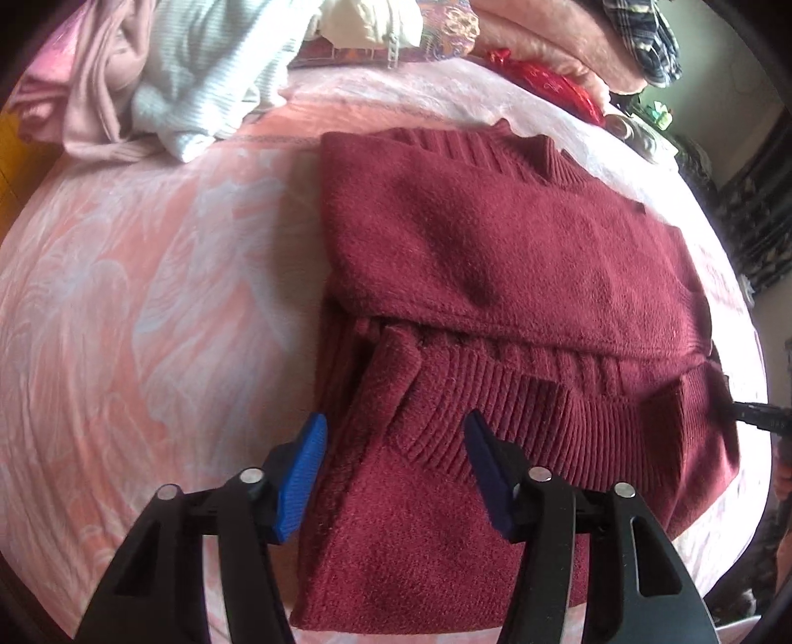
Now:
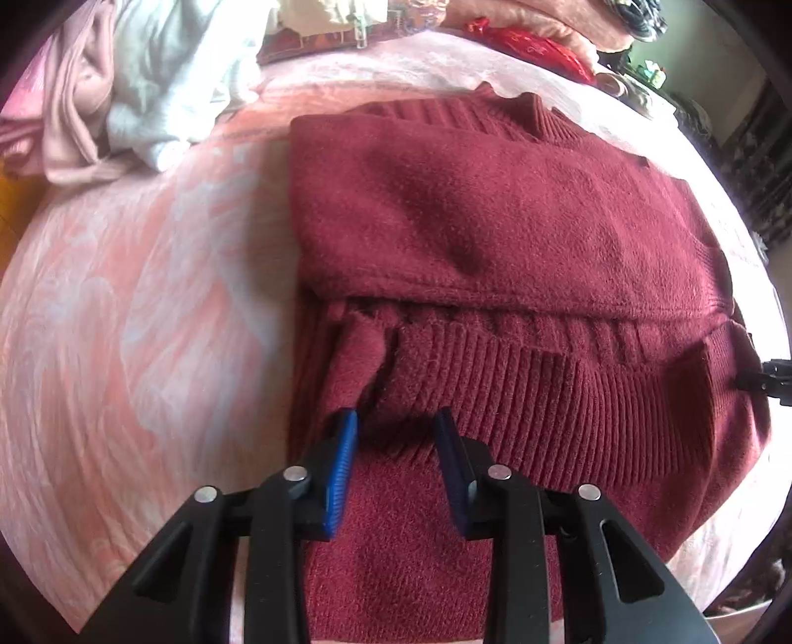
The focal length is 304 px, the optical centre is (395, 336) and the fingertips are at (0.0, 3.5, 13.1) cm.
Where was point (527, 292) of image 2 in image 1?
[528, 326]
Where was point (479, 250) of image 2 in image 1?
[491, 286]
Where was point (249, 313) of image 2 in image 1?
[272, 319]
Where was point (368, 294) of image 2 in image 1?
[394, 315]
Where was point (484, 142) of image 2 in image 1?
[500, 183]
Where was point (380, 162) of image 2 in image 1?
[407, 192]
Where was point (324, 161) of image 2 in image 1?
[356, 183]
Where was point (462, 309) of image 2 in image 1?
[471, 336]
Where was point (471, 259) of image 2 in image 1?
[483, 293]
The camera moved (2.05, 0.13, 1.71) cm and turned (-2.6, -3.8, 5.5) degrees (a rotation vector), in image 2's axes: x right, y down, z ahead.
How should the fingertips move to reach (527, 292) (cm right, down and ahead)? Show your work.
In image 1: (528, 326)
Lens distortion: small
Corrected for the turn = (528, 326) rotated by (2.6, 3.8, -5.5) degrees = (551, 297)
Disparity in x = 551 - 527 = 24 px
Pixels from centre = 551 - 395 = 156 px
Depth = (focal length * move right - pixels from centre * move ahead) / disparity = (304 * 2.05 - 156 * 1.71) / 24 = (623.2 - 266.76) / 24 = 356.44 / 24 = 14.9 cm
Right of the camera: about 7.0 cm
Down from the camera: about -2.3 cm
From the fingertips = (right, down, depth) - fingertips = (7.0, -2.3, 14.9) - (0.0, 3.5, 13.1) = (7.0, -5.8, 1.8) cm
Between the fingers? no
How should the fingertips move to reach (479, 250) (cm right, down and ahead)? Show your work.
In image 1: (491, 286)
Lens distortion: small
Corrected for the turn = (491, 286) rotated by (2.6, 3.8, -5.5) degrees = (509, 260)
Disparity in x = 509 - 479 = 30 px
Pixels from centre = 509 - 395 = 114 px
Depth = (focal length * move right - pixels from centre * move ahead) / disparity = (304 * 2.05 - 114 * 1.71) / 30 = (623.2 - 194.94) / 30 = 428.26 / 30 = 14.3 cm
Right of the camera: about 4.2 cm
Down from the camera: about -4.3 cm
From the fingertips = (right, down, depth) - fingertips = (4.2, -4.3, 14.3) - (0.0, 3.5, 13.1) = (4.2, -7.8, 1.2) cm
Between the fingers? no
